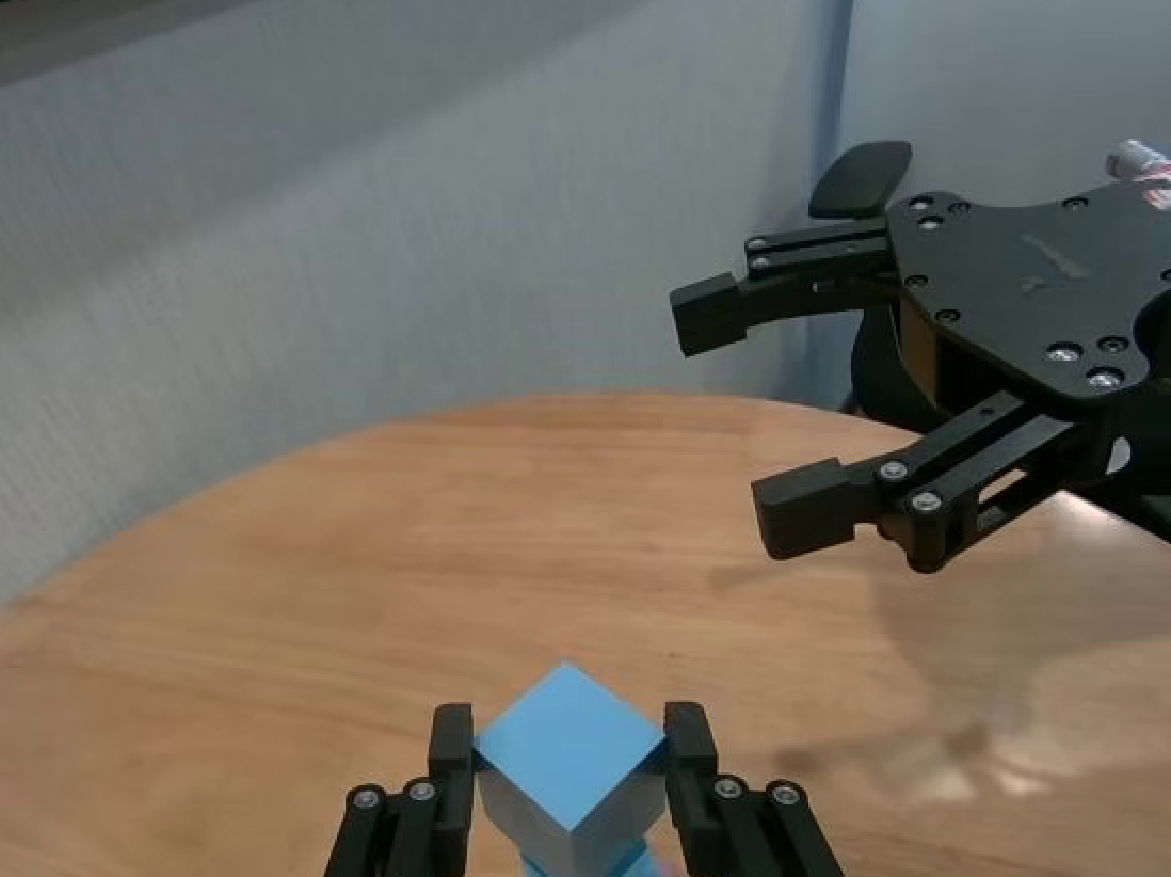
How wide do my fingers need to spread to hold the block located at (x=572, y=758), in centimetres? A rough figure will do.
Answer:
Best guess: 4 centimetres.
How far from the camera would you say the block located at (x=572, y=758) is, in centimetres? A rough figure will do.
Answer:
Roughly 16 centimetres.
